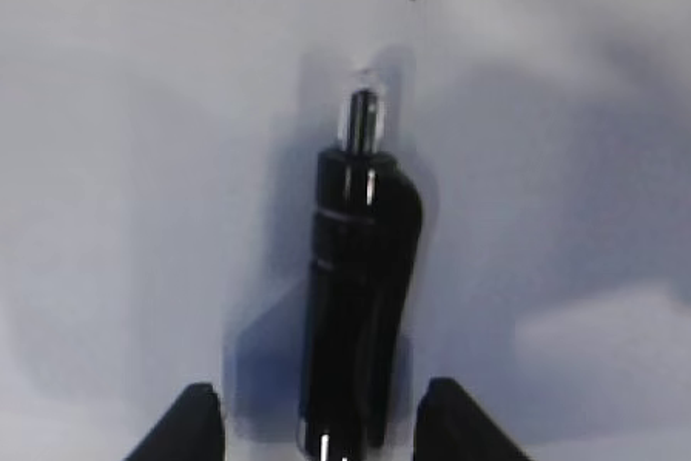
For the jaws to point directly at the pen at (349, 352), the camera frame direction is up.
